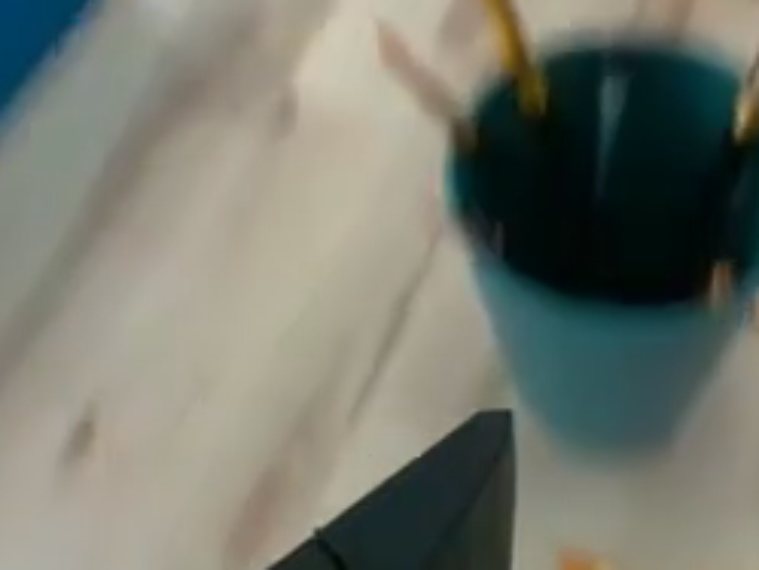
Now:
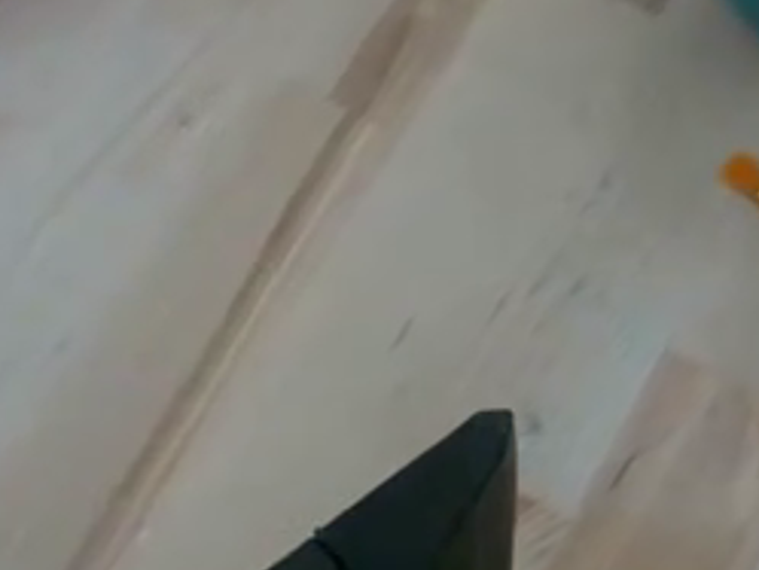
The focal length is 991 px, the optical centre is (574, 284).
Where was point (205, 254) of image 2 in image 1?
out of view
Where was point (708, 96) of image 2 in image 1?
[538, 501]
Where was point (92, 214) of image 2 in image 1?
out of view
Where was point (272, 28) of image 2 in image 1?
[165, 497]
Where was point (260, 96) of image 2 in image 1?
[157, 560]
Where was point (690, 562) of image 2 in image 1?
out of view
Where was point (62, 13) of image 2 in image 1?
out of view
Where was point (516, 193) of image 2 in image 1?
out of view
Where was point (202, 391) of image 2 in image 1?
out of view
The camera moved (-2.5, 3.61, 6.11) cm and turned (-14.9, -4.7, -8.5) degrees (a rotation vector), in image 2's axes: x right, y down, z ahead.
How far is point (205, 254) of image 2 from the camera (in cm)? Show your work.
In image 1: out of view, so can't triangulate
Estimated depth ≈ 25.3 cm
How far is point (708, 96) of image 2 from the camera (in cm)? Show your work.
In image 1: (538, 501)
Lens distortion: small
With the camera's turn undone = (538, 501) rotated by (14.9, 4.7, 8.5) degrees = (607, 239)
Disparity in y = 239 − 96 = 143 px
Pixels from centre = 239 − 284 = -45 px
Depth = (focal length × move down − pixels from centre × move ahead) ÷ disparity = (991 × 3.61 − (-45) × 6.11) ÷ 143 = (3577.51 − (-274.95)) ÷ 143 = 3852.46 ÷ 143 = 26.9 cm
